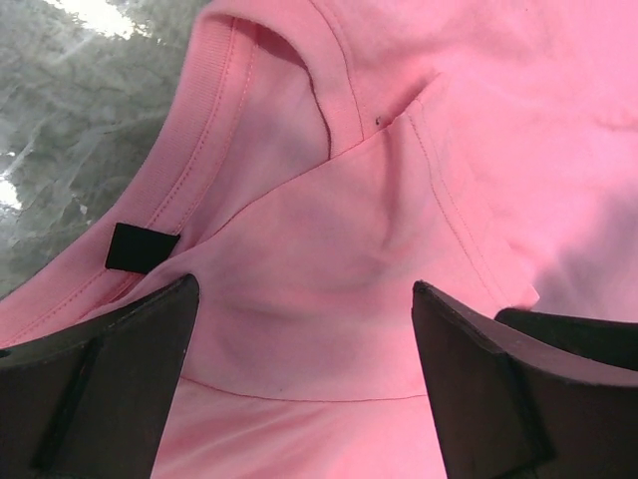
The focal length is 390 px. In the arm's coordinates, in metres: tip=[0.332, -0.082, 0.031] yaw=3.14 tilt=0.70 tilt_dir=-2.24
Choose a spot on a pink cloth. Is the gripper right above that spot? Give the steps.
Pink cloth: pixel (351, 152)
Spot straight below the gripper: (283, 270)
Gap right in the image ≈ 0.030 m
Gap up in the image ≈ 0.047 m
Image right, in the arm's axes = (cos(yaw), sin(yaw)) = (cos(3.14), sin(3.14)) = (-1.000, 0.002)
Image up, in the arm's axes = (-sin(yaw), cos(yaw)) = (-0.002, -1.000)
Move = gap right × image right + gap up × image up = 0.030 × (-1.000, 0.002) + 0.047 × (-0.002, -1.000) = (-0.030, -0.047) m
Goal = tip + move = (0.332, -0.082) + (-0.030, -0.047) = (0.302, -0.129) m
Distance to move = √((-0.030)² + (-0.047)²) = 0.056 m
Lined up (within 0.02 m)? 0.056 ≥ 0.02, so no
